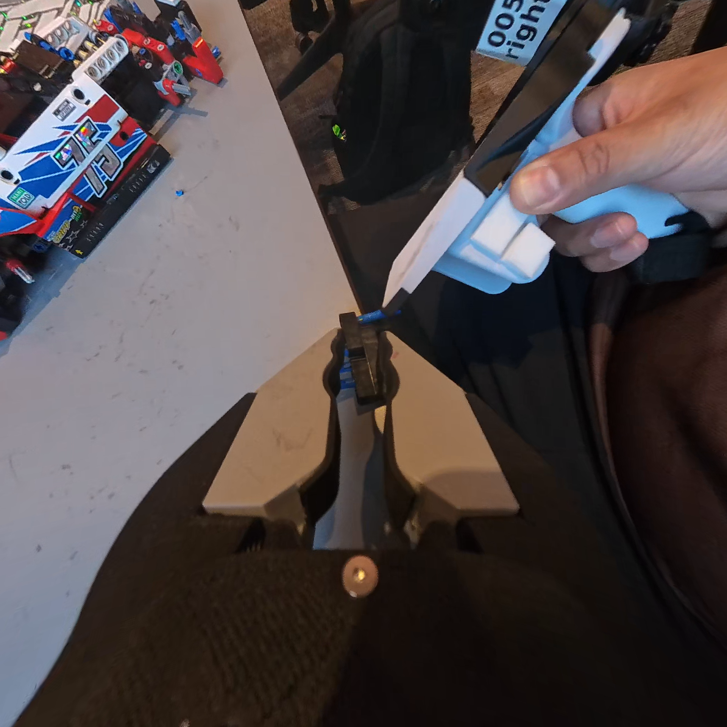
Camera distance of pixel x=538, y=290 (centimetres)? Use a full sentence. The depth of pixel x=538, y=290 is 23.1 cm.
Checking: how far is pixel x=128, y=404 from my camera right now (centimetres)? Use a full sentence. Looking through the camera, pixel x=128, y=404 is about 17.9 cm away.
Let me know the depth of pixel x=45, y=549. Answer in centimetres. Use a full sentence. In this image, the depth of pixel x=45, y=549 is roughly 16.6 cm.
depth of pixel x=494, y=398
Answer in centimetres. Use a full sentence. The distance from the camera to pixel x=494, y=398 is 23.3 cm.
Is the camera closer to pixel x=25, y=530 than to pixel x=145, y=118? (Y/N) Y.
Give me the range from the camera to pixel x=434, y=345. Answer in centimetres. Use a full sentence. Along the camera's viewing axis, pixel x=434, y=345 is 25.5 cm out.
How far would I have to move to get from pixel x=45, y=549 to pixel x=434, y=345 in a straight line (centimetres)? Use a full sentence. Taking depth into account, pixel x=45, y=549 and pixel x=434, y=345 are 27.5 cm apart.
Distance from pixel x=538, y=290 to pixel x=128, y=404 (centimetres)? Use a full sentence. The real-world distance between pixel x=128, y=404 and pixel x=538, y=290 is approximately 28.7 cm.
